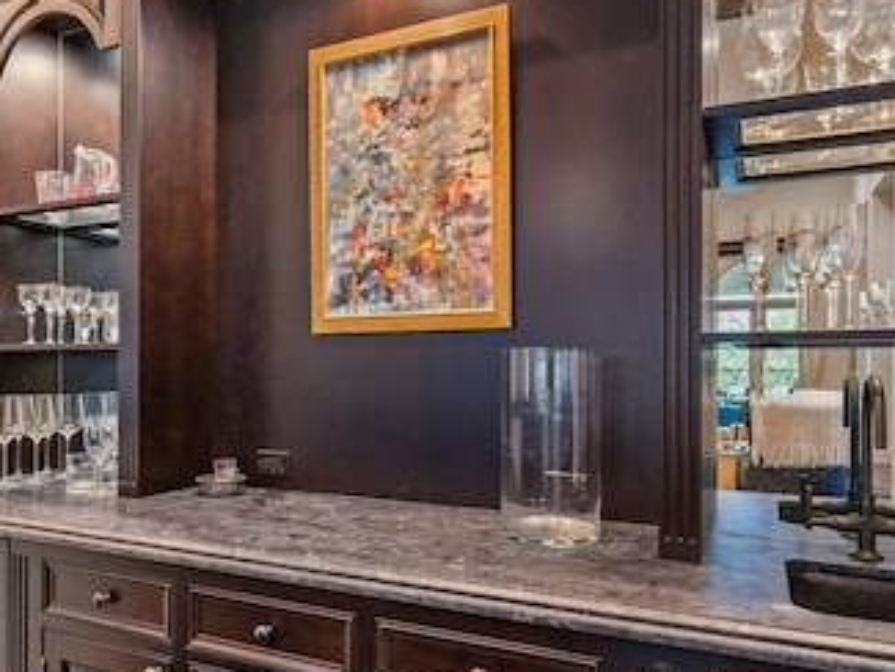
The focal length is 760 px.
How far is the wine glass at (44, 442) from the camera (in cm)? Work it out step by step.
Edge pixels: (42, 394), (49, 478)
Real size ≈ 27.3 cm
Apparent size = √((49 - 42)² + (478 - 394)²) = 84 px
Distance = focal length × real size / apparent size = 760 × 27.3 / 84 = 247.0 cm
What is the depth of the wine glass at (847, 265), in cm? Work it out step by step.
Edge pixels: (848, 205), (846, 327)
Real size ≈ 25.1 cm
Apparent size = √((848 - 846)² + (327 - 205)²) = 122 px
Distance = focal length × real size / apparent size = 760 × 25.1 / 122 = 156.4 cm
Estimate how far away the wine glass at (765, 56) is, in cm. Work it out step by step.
Edge pixels: (745, 16), (789, 90)
Real size ≈ 17.6 cm
Apparent size = √((789 - 745)² + (90 - 16)²) = 86 px
Distance = focal length × real size / apparent size = 760 × 17.6 / 86 = 155.5 cm
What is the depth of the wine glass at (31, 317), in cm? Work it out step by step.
Edge pixels: (29, 283), (30, 344)
Real size ≈ 19.7 cm
Apparent size = √((30 - 29)² + (344 - 283)²) = 61 px
Distance = focal length × real size / apparent size = 760 × 19.7 / 61 = 245.4 cm
